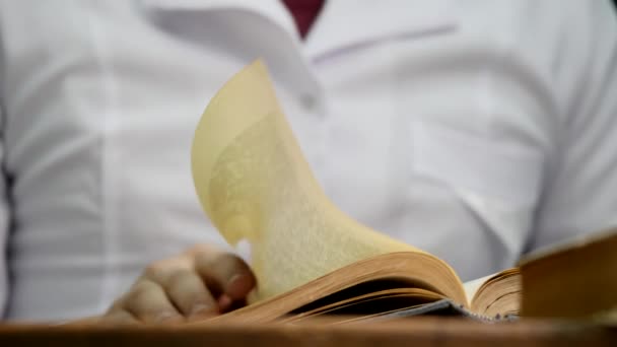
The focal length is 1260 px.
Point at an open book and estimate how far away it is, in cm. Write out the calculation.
Location: (311, 225)
Edge pixels: (195, 134), (515, 314)
Span in the image = sqrt((515 - 195)^2 + (314 - 134)^2) = 367 px
Physical span ≈ 23.0 cm
Distance = focal length * physical span / span in the image = 1260 * 23.0 / 367 = 79.0 cm
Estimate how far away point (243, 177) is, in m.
0.800
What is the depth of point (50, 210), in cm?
118.2
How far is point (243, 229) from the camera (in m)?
0.832
